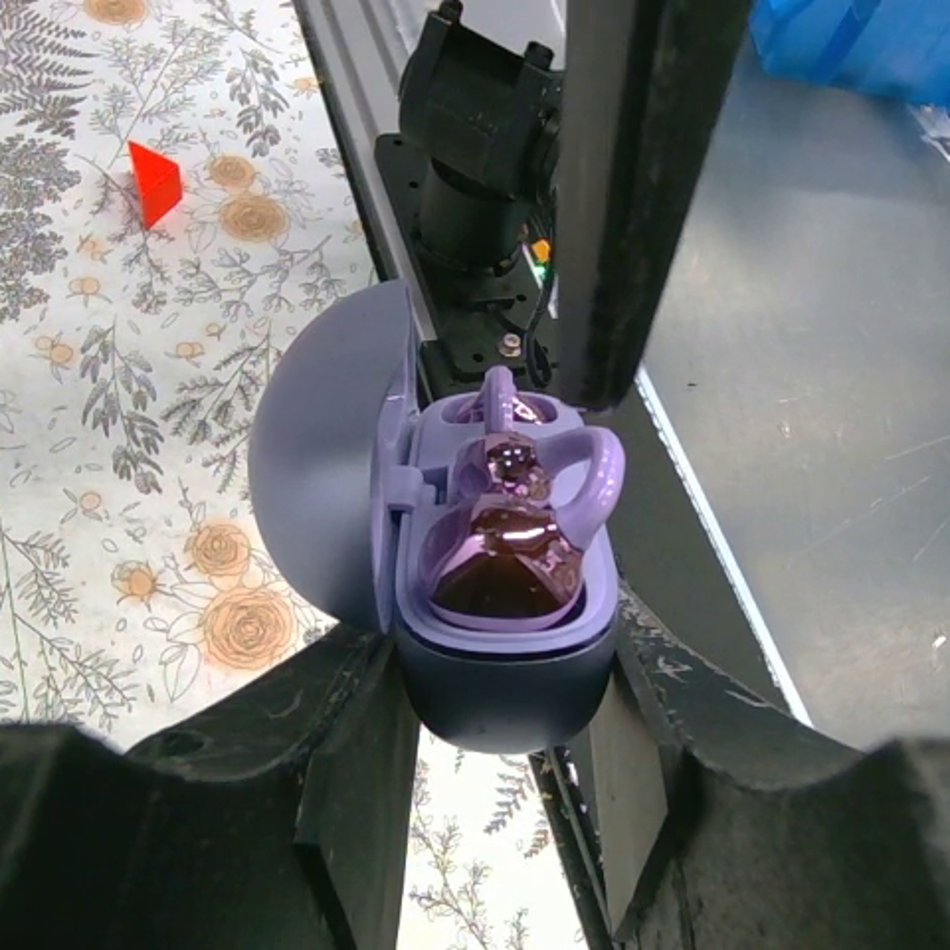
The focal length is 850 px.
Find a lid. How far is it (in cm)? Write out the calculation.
Position in the image: (341, 400)
Endpoints: (249, 438), (403, 457)
Size in the image = sqrt((403 - 249)^2 + (457 - 438)^2) = 155 px
Actual size: about 1.8 cm
Depth = focal length * actual size / size in the image = 850 * 1.8 / 155 = 9.9 cm
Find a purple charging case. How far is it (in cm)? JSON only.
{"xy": [353, 454], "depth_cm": 9.7}
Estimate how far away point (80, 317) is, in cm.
44.8
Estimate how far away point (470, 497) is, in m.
0.101
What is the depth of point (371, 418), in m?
0.102
